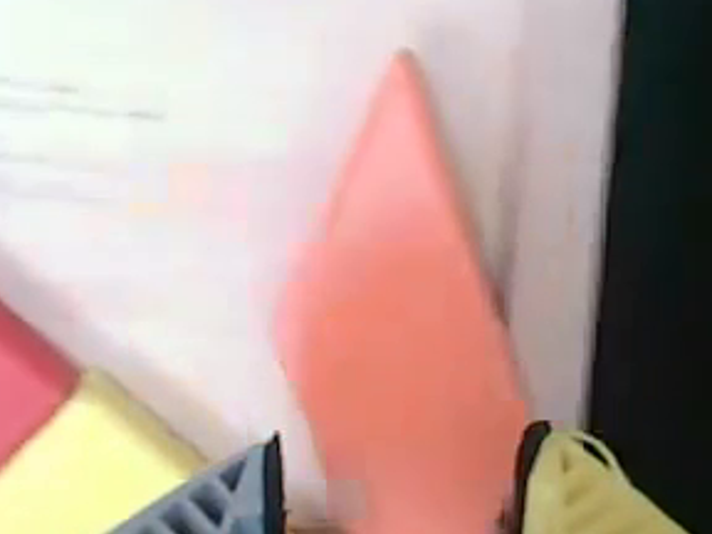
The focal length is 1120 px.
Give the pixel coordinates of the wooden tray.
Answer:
(577, 100)

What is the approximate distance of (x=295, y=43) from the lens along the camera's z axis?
0.126m

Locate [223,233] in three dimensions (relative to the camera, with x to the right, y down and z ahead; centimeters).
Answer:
(-1.5, -0.4, 13.1)

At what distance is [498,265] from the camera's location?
13.7cm

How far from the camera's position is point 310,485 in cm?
14.5

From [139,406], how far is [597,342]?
0.189 ft

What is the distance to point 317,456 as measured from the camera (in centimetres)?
14.1

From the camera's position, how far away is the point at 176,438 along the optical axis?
0.140m

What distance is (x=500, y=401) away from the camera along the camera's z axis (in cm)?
13.9

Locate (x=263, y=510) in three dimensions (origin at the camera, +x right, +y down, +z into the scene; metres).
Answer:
(-0.009, 0.025, 0.113)

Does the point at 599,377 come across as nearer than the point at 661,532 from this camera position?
No

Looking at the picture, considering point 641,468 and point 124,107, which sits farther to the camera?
point 641,468

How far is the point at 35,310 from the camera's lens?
0.432 feet

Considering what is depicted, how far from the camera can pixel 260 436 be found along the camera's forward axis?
0.459ft

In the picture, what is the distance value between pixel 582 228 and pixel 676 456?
1.35 inches

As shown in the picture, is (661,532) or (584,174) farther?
(584,174)

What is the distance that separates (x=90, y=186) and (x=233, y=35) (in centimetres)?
2.4

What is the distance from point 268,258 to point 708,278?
0.054 m
